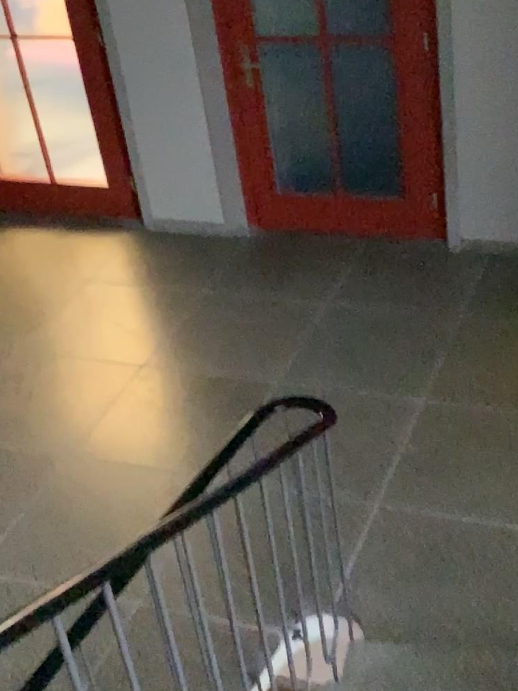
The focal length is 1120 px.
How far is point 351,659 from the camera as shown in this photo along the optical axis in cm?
342

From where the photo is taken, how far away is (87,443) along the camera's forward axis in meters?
4.89

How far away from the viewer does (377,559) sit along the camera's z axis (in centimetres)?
405

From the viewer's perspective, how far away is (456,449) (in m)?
4.53

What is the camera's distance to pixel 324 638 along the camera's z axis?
2.99 m

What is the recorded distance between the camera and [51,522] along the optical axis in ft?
14.6

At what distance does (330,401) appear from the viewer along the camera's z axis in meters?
4.87
